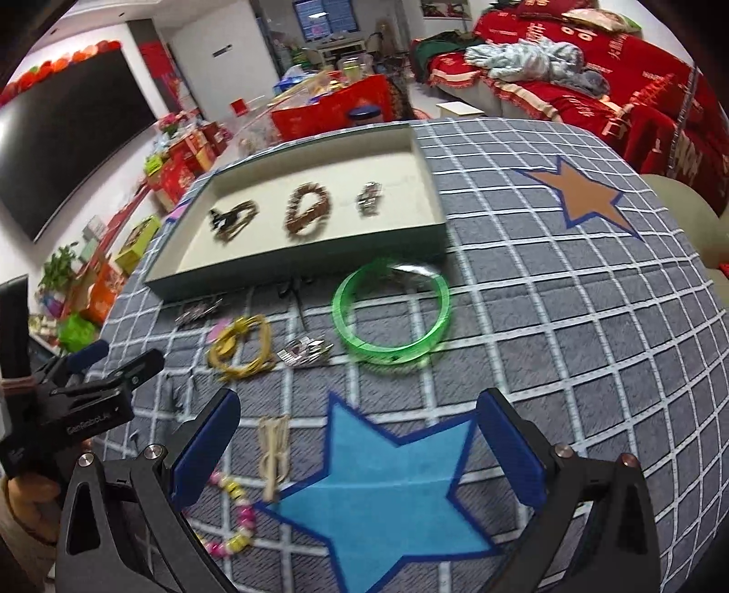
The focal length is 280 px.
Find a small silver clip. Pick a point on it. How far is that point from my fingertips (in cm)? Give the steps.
Where the fingertips would meet: pixel (359, 389), depth ≈ 12.9 cm
Small silver clip: pixel (305, 352), depth ≈ 18.1 cm
Ahead = object depth - fingertip depth = 18.1 - 12.9 = 5.2 cm
Right of the fingertips ≈ -3.4 cm
Down from the fingertips ≈ -1.0 cm
Total distance = √(ahead² + right² + down²) = √(5.2² + (-3.4)² + (-1.0)²) = 6.3 cm
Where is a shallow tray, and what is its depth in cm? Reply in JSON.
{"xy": [292, 265], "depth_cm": 20.6}
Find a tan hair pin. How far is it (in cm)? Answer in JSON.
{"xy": [274, 449], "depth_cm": 14.8}
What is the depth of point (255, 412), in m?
0.166
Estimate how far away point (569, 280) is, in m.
0.164
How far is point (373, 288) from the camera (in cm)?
19.9
